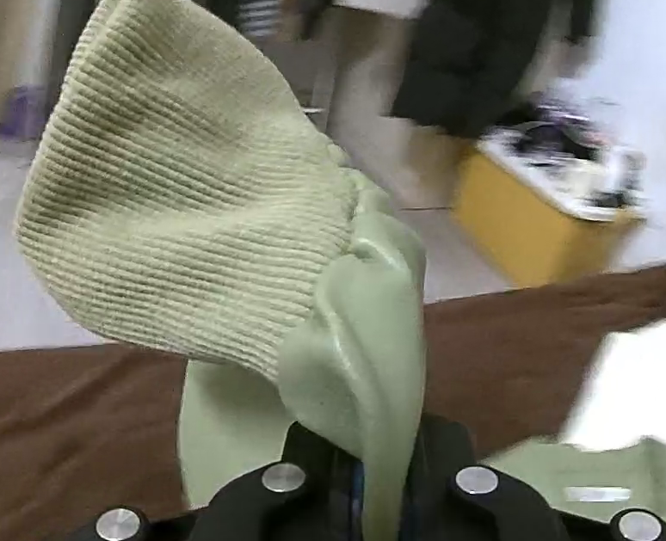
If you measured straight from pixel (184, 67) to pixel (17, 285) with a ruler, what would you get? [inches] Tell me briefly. 48.9 inches
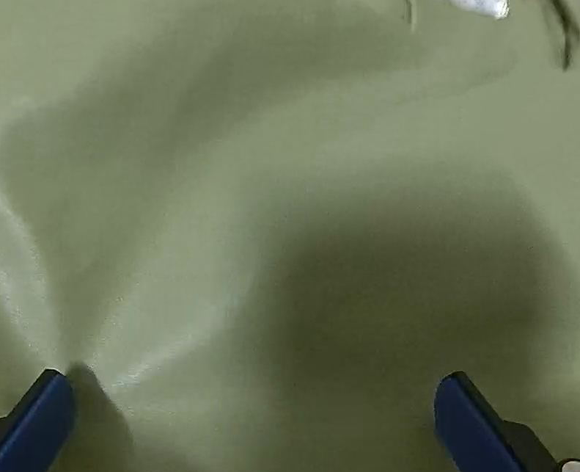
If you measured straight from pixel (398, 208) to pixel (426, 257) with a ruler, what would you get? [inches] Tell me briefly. 0.6 inches
